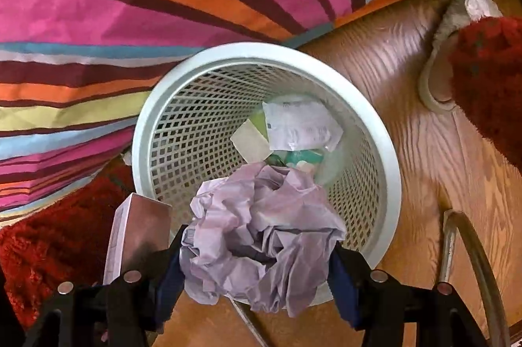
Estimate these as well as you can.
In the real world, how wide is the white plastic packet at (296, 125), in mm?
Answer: 68 mm
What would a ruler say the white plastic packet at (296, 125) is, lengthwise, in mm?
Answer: 104 mm
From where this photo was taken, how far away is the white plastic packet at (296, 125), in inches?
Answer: 12.8 in
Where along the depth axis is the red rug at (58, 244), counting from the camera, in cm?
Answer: 18.9 cm
